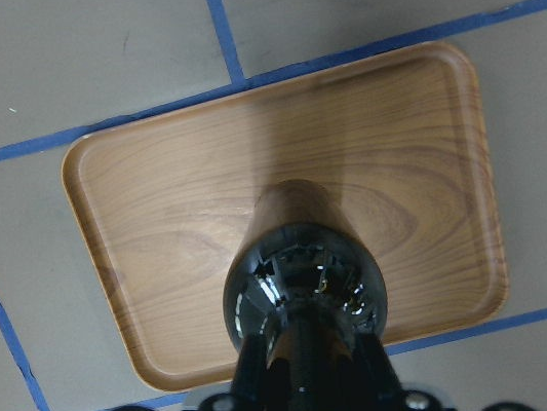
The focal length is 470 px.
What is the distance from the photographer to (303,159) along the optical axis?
355 millimetres

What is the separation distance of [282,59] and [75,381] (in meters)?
0.320

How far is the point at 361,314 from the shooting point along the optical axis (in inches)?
7.51

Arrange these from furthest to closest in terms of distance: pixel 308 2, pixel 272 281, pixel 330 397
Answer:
pixel 308 2 > pixel 272 281 > pixel 330 397

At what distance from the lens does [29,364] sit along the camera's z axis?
0.408m

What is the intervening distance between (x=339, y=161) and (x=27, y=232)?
250 mm

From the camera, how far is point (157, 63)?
13.28 inches

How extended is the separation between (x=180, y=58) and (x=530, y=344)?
1.192 feet

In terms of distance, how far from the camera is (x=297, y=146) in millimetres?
352

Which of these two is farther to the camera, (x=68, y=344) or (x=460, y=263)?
(x=68, y=344)

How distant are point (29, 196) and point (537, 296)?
41.1 cm

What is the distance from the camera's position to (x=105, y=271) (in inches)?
14.85

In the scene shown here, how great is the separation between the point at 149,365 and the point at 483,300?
280 mm

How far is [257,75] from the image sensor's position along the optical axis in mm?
339

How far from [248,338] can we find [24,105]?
28.4 cm

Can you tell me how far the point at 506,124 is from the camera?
0.348 m

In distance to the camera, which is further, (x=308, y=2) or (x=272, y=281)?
(x=308, y=2)

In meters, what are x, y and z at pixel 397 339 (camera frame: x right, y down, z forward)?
(0.102, 0.110, 0.393)

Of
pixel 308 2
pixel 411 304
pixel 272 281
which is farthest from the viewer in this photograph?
pixel 411 304

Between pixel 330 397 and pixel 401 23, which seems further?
pixel 401 23

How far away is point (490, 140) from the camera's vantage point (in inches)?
13.83

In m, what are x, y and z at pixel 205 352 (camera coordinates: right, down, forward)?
(-0.057, 0.123, 0.402)

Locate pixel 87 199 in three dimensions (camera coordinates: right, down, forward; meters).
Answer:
(-0.142, -0.004, 0.363)
